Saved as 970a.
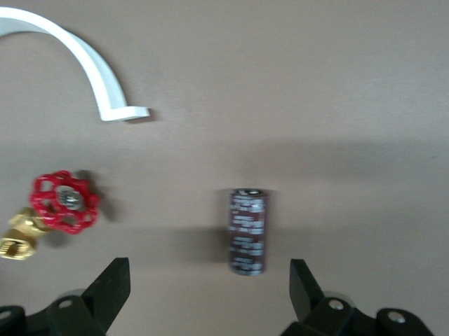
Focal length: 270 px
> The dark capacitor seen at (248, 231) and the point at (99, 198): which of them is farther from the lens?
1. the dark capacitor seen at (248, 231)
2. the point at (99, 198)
2. the point at (99, 198)
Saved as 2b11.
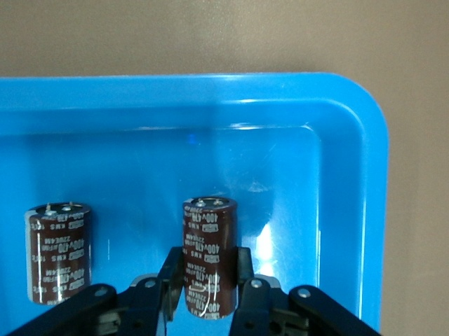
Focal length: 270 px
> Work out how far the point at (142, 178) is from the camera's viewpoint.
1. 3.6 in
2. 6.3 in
2. 6.3 in
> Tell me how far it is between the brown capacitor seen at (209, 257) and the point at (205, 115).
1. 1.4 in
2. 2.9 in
2. 2.9 in
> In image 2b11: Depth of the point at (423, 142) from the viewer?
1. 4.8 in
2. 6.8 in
2. 6.8 in
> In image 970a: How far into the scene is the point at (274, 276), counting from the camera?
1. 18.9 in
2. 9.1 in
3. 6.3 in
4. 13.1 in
2. 9.1 in
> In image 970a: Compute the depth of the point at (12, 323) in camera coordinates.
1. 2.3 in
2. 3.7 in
2. 3.7 in
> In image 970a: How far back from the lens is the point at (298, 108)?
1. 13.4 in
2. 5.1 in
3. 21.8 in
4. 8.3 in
4. 8.3 in
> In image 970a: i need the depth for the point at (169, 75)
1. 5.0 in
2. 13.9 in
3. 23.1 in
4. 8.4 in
4. 8.4 in
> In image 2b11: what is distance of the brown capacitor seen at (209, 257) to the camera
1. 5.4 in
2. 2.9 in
1. 5.4 in
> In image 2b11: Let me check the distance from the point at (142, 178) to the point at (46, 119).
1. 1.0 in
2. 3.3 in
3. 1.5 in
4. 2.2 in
4. 2.2 in
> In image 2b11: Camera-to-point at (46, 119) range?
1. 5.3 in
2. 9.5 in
1. 5.3 in
